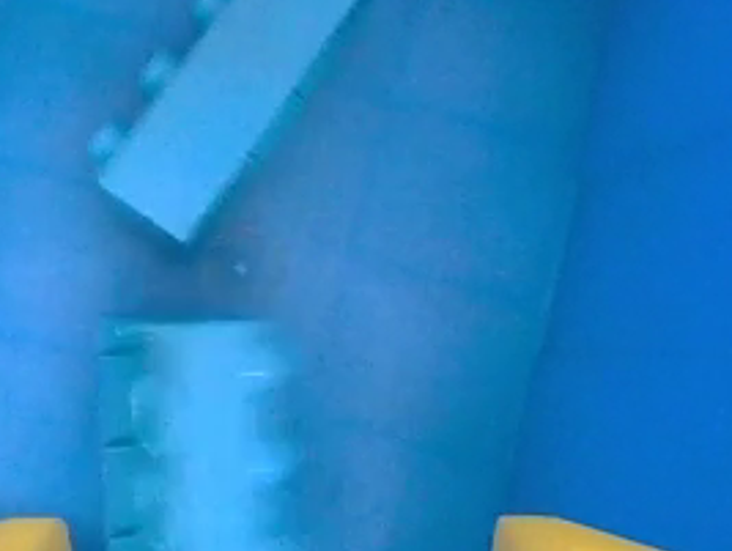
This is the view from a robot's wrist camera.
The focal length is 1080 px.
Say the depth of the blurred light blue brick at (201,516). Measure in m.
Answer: 0.178 m.
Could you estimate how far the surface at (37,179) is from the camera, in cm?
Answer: 21.2 cm.
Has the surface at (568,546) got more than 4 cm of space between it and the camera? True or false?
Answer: True.
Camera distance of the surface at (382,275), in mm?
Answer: 224 mm.
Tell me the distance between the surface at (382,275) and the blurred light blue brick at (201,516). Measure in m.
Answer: 0.068 m.
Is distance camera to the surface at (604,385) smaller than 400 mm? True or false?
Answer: True.
